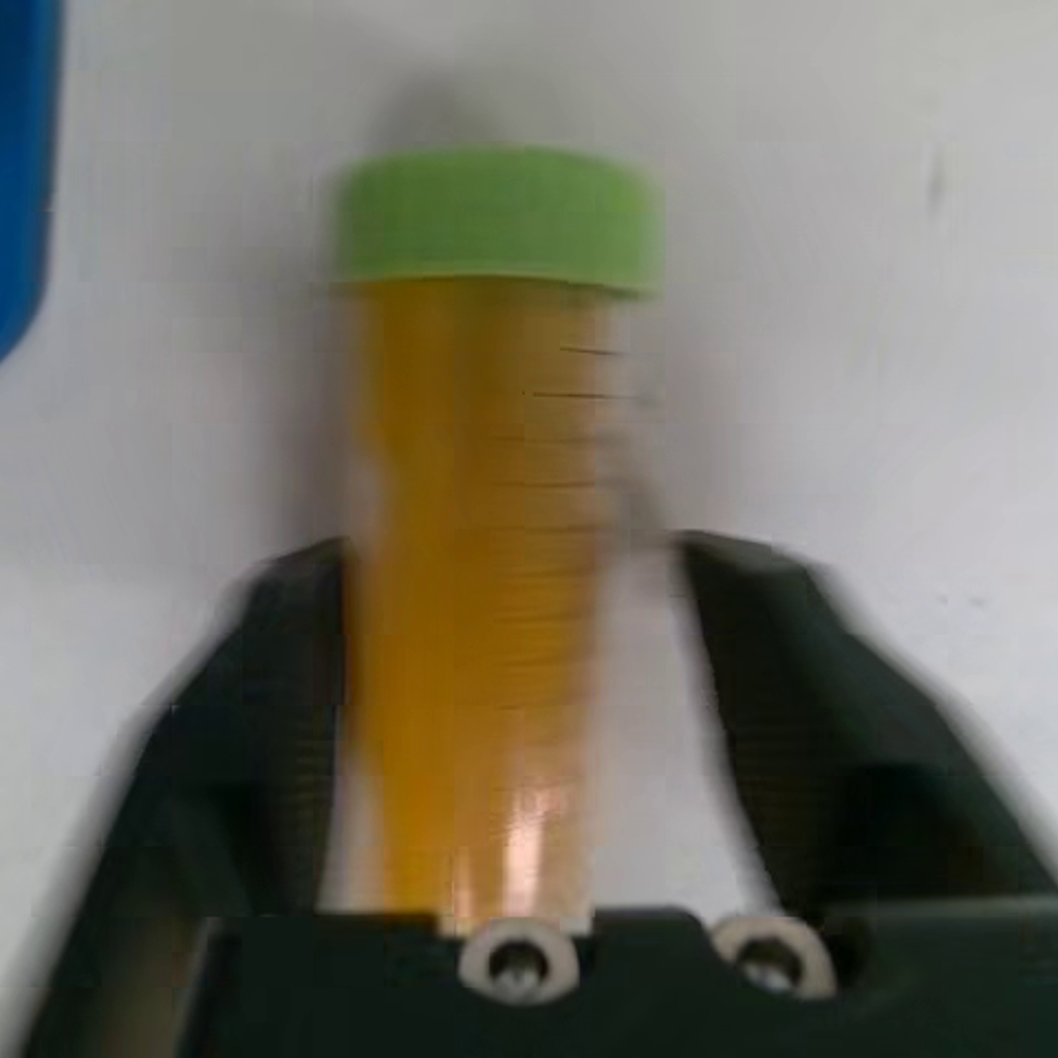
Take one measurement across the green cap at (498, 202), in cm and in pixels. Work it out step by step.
Real size ≈ 1.2 cm
Edge pixels: (496, 276), (501, 148)
Size in pixels = sqrt((501 - 496)^2 + (276 - 148)^2) = 128 px
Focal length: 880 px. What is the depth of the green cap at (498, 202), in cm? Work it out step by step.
Distance from the camera = focal length * real size / size in pixels = 880 * 1.2 / 128 = 8.2 cm
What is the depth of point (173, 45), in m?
0.107
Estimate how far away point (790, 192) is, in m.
0.110
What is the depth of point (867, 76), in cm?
10.9
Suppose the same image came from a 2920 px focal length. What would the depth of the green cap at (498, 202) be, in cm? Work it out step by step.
Distance from the camera = focal length * real size / size in pixels = 2920 * 1.2 / 128 = 27.4 cm
